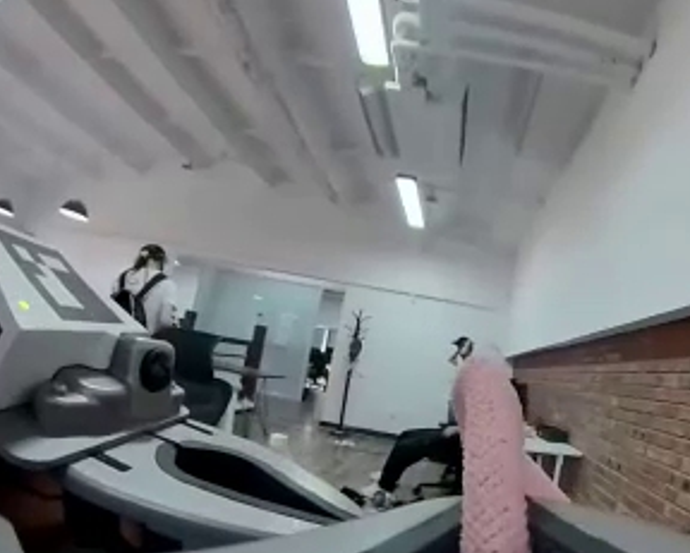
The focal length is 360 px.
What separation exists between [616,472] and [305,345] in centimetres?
524.9

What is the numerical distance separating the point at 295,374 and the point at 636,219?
559.3cm

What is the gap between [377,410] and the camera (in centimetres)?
550.9

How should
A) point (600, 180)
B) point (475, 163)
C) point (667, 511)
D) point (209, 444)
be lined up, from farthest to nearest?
point (475, 163) > point (600, 180) > point (667, 511) > point (209, 444)

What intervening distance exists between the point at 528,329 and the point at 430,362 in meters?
2.174

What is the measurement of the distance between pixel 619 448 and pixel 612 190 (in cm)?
145.7

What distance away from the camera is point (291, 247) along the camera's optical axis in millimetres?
6330

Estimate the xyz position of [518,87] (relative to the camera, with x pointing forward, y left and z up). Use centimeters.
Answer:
(248.0, -124.0, 155.0)

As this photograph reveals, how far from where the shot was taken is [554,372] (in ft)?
8.596

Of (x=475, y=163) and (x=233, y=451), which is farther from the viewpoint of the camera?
(x=475, y=163)

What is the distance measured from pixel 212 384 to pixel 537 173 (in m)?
3.529

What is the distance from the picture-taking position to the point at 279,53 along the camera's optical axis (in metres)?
3.378

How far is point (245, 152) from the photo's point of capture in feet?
17.757

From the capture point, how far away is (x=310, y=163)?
17.939ft

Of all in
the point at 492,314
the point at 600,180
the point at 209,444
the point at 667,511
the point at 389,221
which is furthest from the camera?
the point at 389,221

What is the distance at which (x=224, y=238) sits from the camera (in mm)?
6306

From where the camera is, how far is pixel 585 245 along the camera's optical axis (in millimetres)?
1987

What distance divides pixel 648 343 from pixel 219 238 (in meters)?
6.207

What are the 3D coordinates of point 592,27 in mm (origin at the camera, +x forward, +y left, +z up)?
(1375, -1120, 1354)

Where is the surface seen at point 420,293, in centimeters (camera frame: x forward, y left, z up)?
(568.7, -116.6, -25.8)

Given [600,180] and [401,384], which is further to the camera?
[401,384]

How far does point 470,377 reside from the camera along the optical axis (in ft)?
0.356

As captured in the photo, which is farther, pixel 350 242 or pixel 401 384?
pixel 350 242
